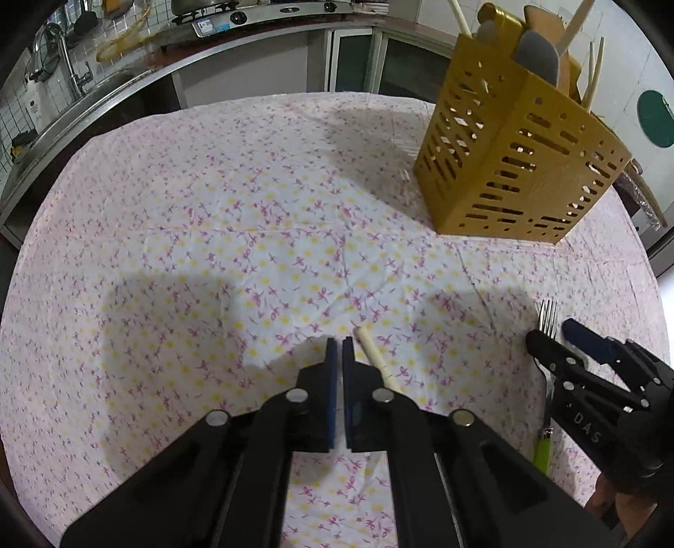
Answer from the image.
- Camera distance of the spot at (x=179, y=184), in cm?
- 17.4 cm
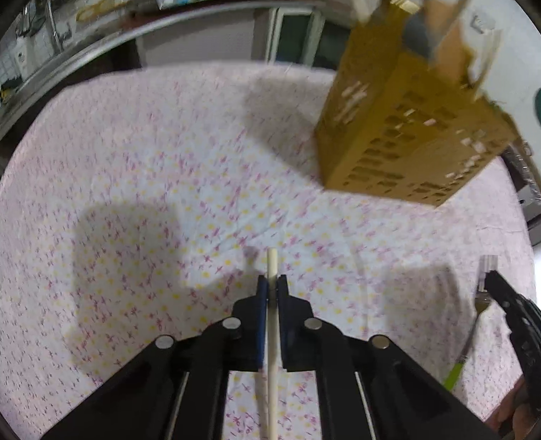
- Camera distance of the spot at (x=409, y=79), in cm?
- 8.0 cm
